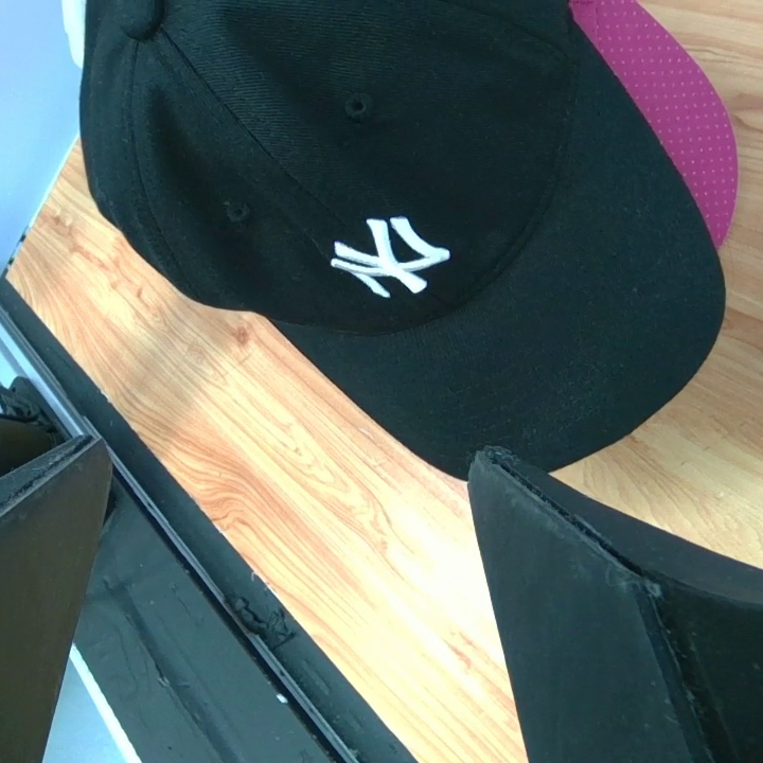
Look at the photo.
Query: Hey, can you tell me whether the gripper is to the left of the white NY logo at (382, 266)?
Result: Yep
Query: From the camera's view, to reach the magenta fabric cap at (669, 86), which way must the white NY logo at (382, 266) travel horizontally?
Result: Right
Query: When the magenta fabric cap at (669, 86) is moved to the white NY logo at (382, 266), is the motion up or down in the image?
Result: Down
